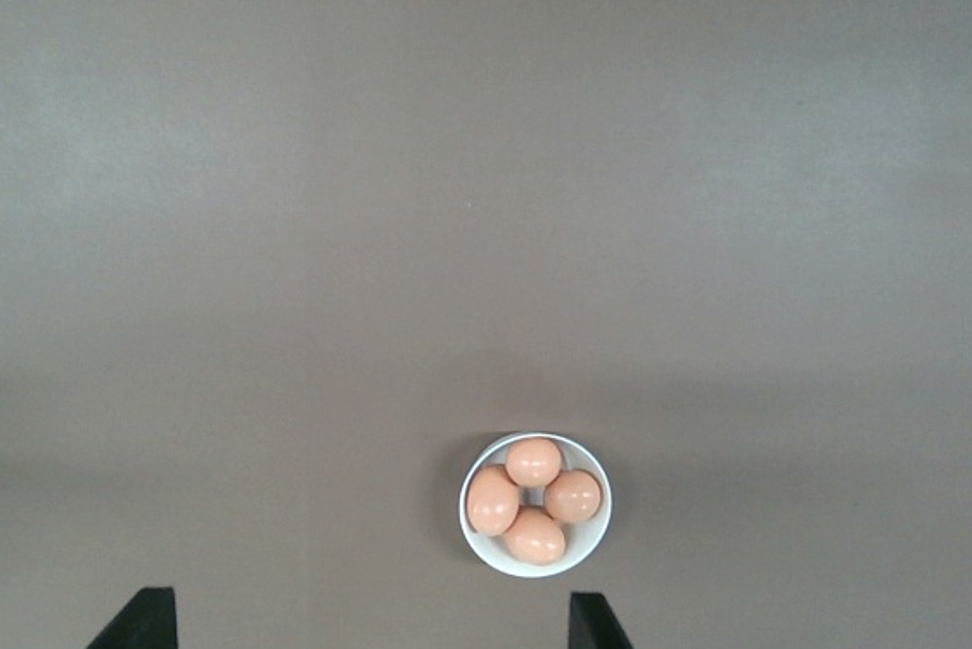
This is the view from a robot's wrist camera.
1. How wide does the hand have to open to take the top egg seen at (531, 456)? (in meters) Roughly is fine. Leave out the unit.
0.04
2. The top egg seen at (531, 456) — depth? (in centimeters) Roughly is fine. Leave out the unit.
50
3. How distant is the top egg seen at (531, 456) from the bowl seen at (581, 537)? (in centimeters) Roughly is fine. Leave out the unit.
9
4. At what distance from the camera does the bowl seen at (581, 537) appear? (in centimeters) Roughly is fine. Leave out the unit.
54
